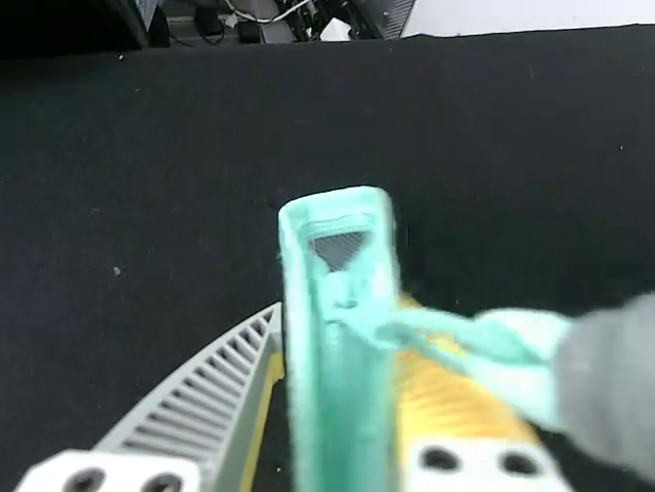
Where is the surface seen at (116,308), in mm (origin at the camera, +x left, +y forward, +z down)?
(126, 294, 43)

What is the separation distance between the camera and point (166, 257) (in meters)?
0.315

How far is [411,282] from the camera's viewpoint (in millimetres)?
331

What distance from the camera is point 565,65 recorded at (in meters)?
0.474

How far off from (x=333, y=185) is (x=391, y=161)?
56 mm

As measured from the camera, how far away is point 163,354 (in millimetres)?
284

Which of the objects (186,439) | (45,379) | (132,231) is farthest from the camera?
(132,231)

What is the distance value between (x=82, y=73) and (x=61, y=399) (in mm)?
256

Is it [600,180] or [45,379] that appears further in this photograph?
[600,180]

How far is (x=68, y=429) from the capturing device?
25.8 centimetres

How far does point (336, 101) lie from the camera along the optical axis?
15.91 inches

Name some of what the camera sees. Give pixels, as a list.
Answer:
- teal strap [461,338]

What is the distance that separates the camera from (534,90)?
448mm

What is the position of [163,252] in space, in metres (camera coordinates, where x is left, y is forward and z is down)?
(0.104, 0.316, 0.009)

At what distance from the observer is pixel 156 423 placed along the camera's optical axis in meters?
0.083

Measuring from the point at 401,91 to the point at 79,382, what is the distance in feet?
1.116

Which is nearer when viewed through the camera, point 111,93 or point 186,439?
point 186,439
